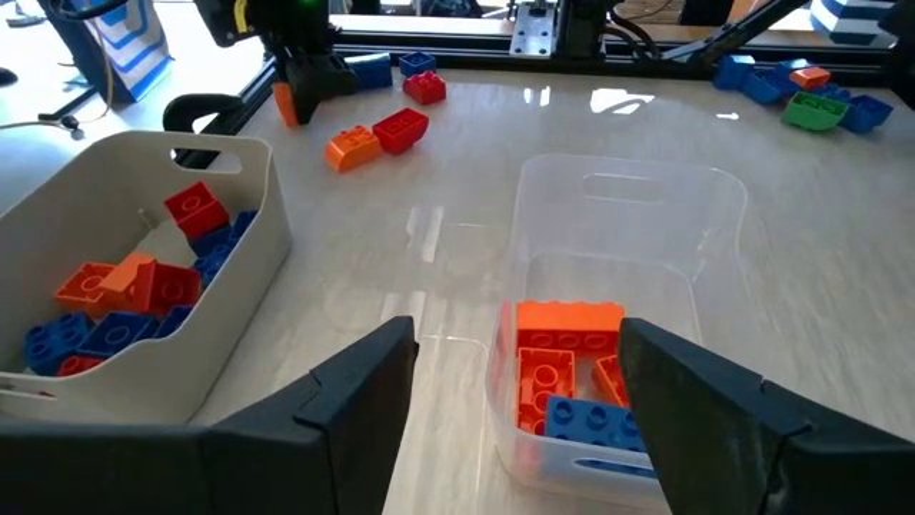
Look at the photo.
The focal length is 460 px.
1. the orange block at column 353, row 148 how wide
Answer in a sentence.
It's about 1.4 inches across.
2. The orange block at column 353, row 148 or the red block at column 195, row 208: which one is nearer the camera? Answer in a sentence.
The red block is closer to the camera.
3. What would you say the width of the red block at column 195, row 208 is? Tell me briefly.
1.2 inches wide.
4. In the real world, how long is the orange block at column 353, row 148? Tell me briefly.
2.0 inches or so.
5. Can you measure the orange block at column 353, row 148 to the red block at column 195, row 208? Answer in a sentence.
That's roughly 5.9 inches.
